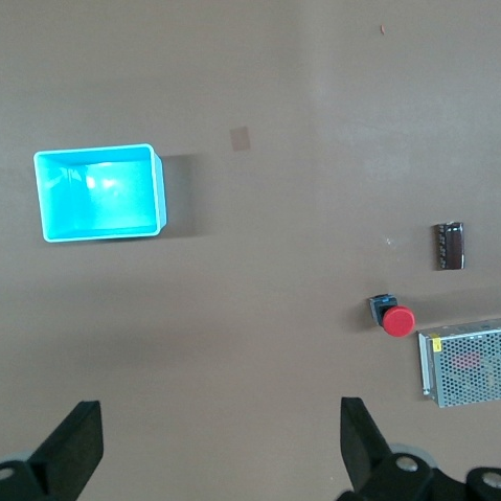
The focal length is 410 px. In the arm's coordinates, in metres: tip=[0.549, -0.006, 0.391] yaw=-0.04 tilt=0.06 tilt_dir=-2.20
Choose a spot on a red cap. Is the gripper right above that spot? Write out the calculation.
Red cap: pixel (397, 319)
Going straight down, the gripper lands at: (250, 261)
Gap right in the picture ≈ 0.179 m
Gap up in the picture ≈ -0.062 m
Picture right, in the arm's axes = (cos(yaw), sin(yaw)) = (cos(-0.04), sin(-0.04)) = (0.999, -0.040)
Picture up, in the arm's axes = (-sin(yaw), cos(yaw)) = (0.040, 0.999)
Move = gap right · picture right + gap up · picture up = 0.179 · (0.999, -0.040) + (-0.062) · (0.040, 0.999) = (0.176, -0.069) m
Goal = tip + move = (0.549, -0.006) + (0.176, -0.069) = (0.725, -0.075) m
Length of the move = √(0.176² + (-0.069)²) = 0.189 m
Lined up (within 0.02 m)? 0.189 ≥ 0.02, so no
